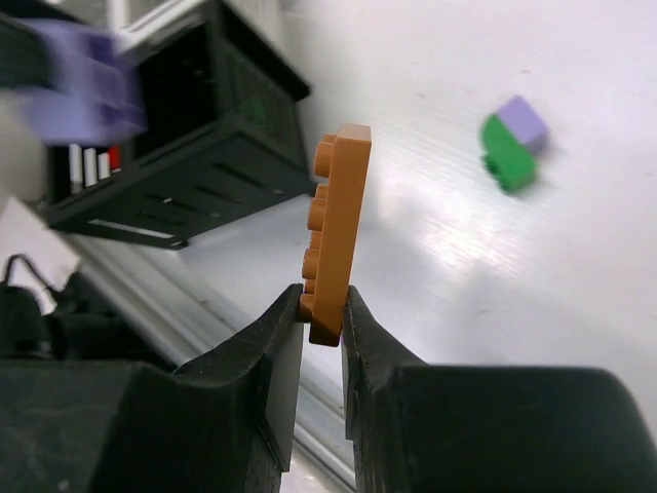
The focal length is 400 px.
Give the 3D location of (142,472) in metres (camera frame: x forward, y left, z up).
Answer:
(0.035, 0.017, -0.020)

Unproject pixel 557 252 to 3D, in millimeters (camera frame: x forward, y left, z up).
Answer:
(269, -148, -6)

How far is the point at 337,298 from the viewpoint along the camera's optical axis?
11.8cm

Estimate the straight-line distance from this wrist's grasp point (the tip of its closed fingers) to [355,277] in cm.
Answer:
18.2

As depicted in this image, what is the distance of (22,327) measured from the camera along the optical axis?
0.328 m

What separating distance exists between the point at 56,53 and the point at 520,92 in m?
0.288

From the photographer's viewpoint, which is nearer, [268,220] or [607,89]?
[607,89]

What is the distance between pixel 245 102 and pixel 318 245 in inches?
7.21

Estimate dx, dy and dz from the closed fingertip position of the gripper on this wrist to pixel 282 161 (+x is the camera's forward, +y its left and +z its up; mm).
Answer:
(137, 33, 77)

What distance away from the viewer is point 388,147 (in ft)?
1.096

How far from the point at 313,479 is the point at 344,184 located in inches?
11.48

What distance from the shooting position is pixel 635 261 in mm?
250

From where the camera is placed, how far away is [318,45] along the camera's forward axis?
0.381 metres

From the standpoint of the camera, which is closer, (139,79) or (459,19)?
(139,79)

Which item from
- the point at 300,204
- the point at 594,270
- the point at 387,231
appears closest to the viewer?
the point at 594,270

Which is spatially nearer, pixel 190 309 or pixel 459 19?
pixel 459 19

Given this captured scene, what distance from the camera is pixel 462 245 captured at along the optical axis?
29.7 centimetres

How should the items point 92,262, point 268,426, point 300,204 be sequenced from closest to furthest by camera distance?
point 268,426 < point 300,204 < point 92,262

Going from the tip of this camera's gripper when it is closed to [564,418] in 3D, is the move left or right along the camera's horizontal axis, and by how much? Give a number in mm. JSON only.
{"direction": "right", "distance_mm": 23}

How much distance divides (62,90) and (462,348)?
269mm

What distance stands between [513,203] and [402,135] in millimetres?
104

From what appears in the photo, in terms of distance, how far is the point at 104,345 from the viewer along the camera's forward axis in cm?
40.7

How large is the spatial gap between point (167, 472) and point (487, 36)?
14.01 inches

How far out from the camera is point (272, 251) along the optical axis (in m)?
0.369

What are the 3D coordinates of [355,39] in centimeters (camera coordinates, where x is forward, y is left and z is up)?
(36.4, -1.7, 18.5)

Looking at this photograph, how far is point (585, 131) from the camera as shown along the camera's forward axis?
273mm

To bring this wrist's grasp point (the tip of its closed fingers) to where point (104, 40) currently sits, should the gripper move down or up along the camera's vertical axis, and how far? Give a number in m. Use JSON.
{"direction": "up", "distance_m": 0.081}
